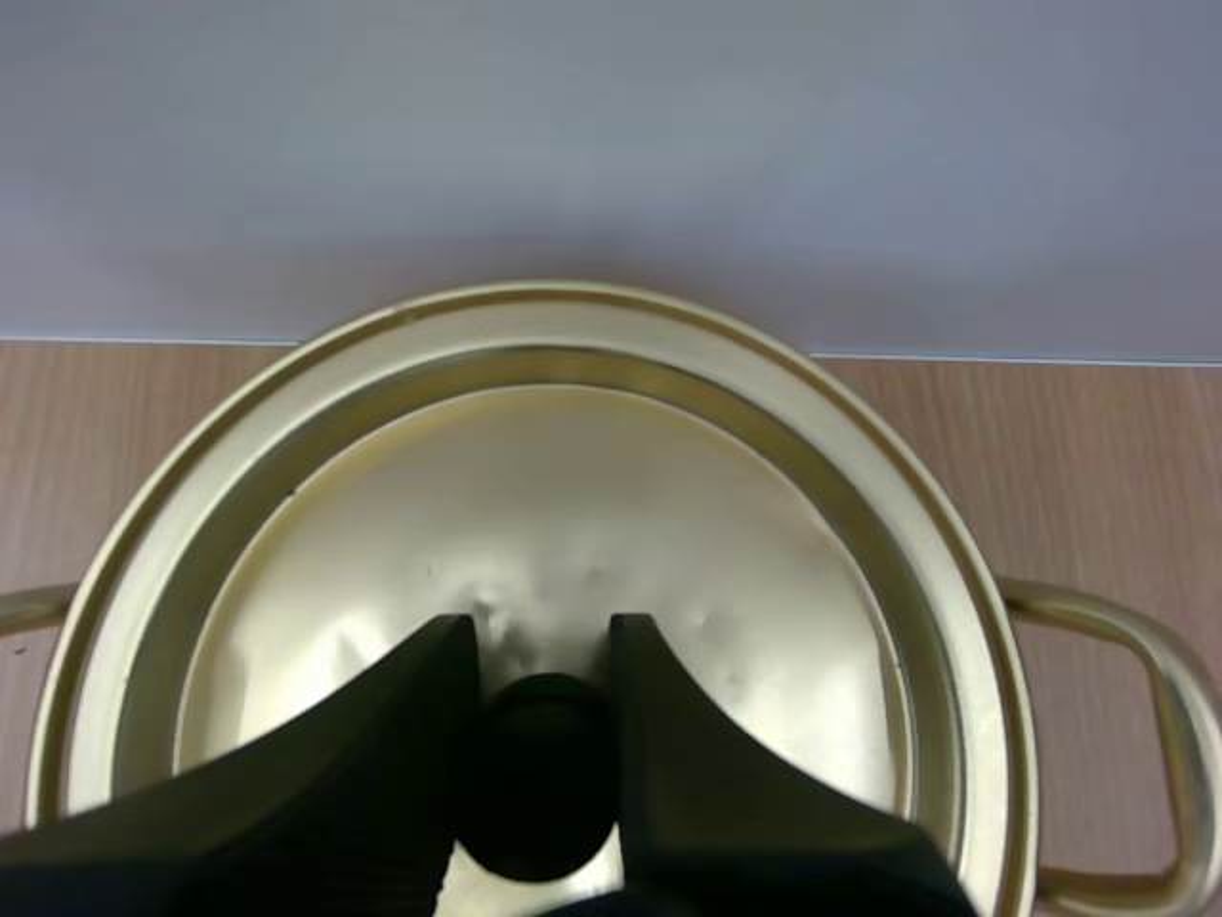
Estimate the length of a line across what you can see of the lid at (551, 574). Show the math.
Physical size ≈ 15.8 cm
Edge pixels: (114, 532), (1001, 619)
Size in the image = √((1001 − 114)² + (619 − 532)²) = 891 px
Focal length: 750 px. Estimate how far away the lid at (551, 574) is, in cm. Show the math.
Depth = focal length × physical size ÷ size in the image = 750 × 15.8 ÷ 891 = 13.3 cm
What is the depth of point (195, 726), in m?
0.135
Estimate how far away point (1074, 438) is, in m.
0.209
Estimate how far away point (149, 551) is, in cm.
13.2
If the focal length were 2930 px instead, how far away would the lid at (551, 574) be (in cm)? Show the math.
Depth = focal length × physical size ÷ size in the image = 2930 × 15.8 ÷ 891 = 52.0 cm
